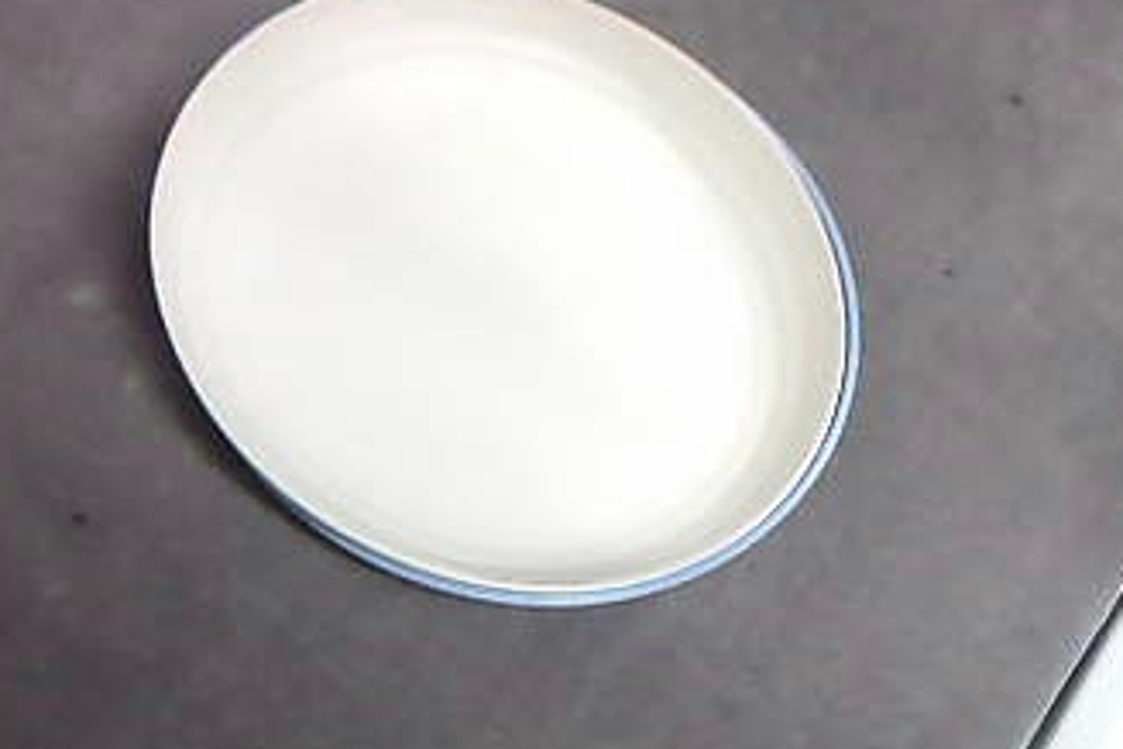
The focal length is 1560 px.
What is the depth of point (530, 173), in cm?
50.0
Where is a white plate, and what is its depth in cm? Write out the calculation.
Position in the image: (492, 276)
Opposite edges: (247, 35), (755, 542)
Apparent size = √((755 − 247)² + (542 − 35)²) = 718 px
True size ≈ 21.5 cm
Distance from the camera = focal length × true size ÷ apparent size = 1560 × 21.5 ÷ 718 = 46.7 cm
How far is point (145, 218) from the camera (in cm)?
46.7
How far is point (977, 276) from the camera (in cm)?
54.0
